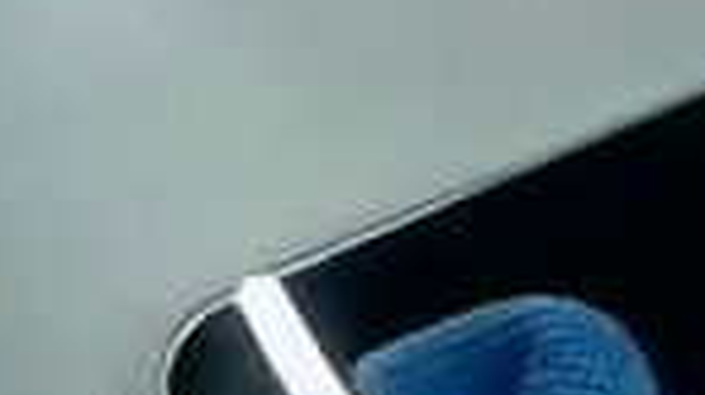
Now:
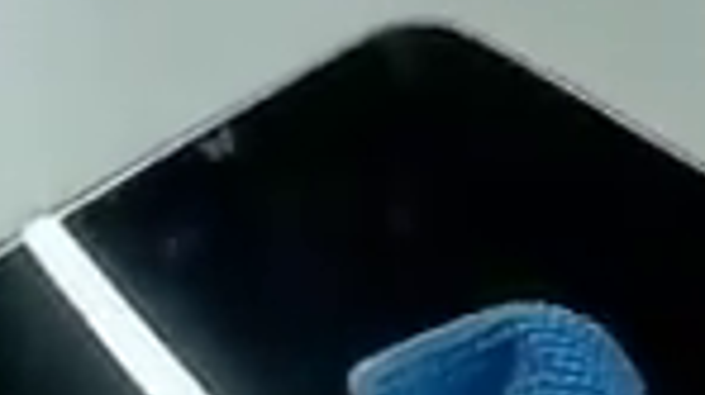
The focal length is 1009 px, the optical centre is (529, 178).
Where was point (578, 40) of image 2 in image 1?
out of view
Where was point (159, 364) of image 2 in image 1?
out of view
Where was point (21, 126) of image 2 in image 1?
[351, 61]
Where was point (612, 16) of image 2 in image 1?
out of view
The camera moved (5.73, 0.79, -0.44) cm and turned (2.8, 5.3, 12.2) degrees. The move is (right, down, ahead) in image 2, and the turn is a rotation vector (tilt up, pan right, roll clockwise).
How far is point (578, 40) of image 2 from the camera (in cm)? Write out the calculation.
Match in image 1: out of view, so can't triangulate
Depth ≈ 23.9 cm
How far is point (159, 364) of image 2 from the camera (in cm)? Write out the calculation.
Match in image 1: out of view, so can't triangulate
Depth ≈ 16.2 cm
